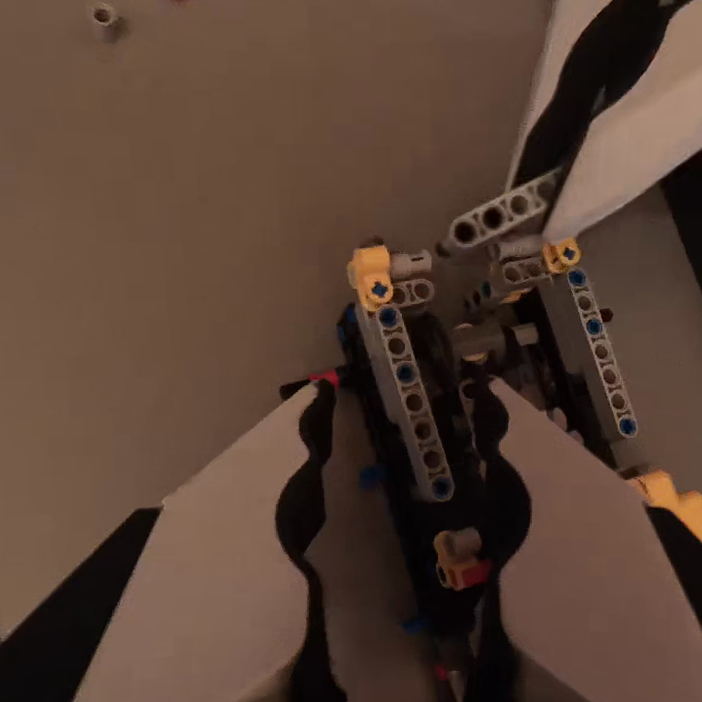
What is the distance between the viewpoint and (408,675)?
0.180 m

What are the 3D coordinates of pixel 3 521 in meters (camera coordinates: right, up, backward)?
(-0.094, -0.049, -0.173)

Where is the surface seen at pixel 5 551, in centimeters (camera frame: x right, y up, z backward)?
(-9.3, -5.7, -17.1)

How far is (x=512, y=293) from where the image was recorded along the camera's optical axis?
0.607 ft

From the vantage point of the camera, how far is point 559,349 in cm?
19.1

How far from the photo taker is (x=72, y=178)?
20.6 cm

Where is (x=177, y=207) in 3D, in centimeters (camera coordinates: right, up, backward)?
(-5.3, 4.2, -21.1)

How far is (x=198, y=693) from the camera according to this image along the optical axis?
0.064 metres

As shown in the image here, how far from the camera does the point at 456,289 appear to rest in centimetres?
22.3

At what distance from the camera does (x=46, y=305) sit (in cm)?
19.3

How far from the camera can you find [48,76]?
21.4 centimetres

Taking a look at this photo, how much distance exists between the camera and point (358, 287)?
0.170 metres
